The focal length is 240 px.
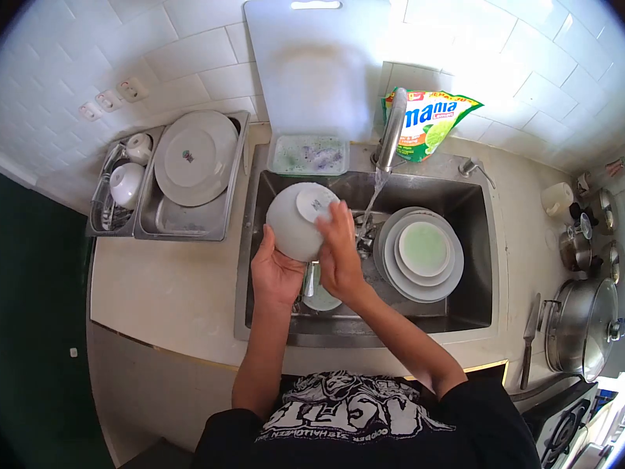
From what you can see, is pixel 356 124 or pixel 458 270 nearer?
pixel 356 124

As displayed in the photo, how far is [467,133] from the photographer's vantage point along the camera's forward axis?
510 mm

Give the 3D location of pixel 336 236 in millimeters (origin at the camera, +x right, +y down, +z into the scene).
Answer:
(32, 3, 313)

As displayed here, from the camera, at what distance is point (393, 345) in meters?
0.342

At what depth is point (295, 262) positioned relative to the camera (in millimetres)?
355

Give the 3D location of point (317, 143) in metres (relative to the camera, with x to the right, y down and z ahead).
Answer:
(0.010, -0.207, 0.517)

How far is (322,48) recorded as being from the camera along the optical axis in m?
0.324

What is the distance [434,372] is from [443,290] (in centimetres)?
29.4

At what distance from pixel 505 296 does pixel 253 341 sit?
1.841 feet

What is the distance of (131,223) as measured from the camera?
46.8 centimetres

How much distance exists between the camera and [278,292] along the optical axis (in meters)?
0.328

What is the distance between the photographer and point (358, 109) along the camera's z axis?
45.2 centimetres

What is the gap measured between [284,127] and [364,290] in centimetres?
38.3

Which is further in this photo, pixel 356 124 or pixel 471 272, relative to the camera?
pixel 471 272

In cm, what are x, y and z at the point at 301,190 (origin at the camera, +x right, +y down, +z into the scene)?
(-1.5, -6.0, 32.6)

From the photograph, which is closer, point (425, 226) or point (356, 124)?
point (356, 124)

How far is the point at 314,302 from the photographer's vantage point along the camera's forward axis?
0.623 metres

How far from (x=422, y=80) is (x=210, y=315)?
2.174 feet

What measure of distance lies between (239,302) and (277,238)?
0.211 meters

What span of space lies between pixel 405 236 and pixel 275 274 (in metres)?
0.362

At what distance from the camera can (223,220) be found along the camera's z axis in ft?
1.457
